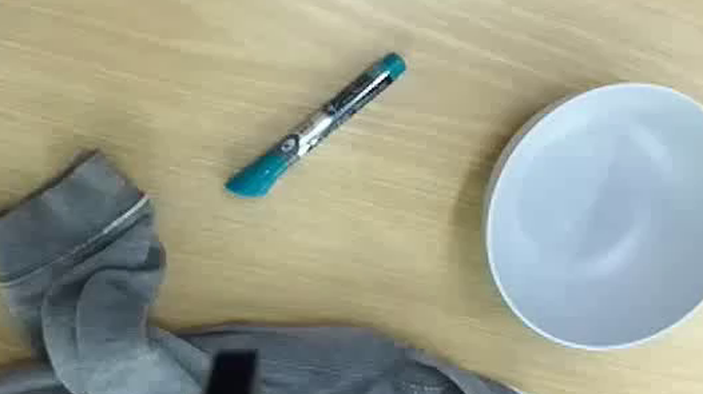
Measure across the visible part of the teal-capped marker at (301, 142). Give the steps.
Physical size ≈ 13.1 cm
Edge pixels: (237, 194), (403, 61)
Size in the image = √((403 − 237)² + (194 − 61)²) = 213 px
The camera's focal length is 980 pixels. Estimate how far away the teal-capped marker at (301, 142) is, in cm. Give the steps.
Depth = focal length × physical size ÷ size in the image = 980 × 13.1 ÷ 213 = 60.3 cm
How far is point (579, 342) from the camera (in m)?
0.634
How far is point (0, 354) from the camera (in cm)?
63.3
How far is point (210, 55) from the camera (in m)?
0.595
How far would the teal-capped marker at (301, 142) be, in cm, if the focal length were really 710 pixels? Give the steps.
Depth = focal length × physical size ÷ size in the image = 710 × 13.1 ÷ 213 = 43.7 cm
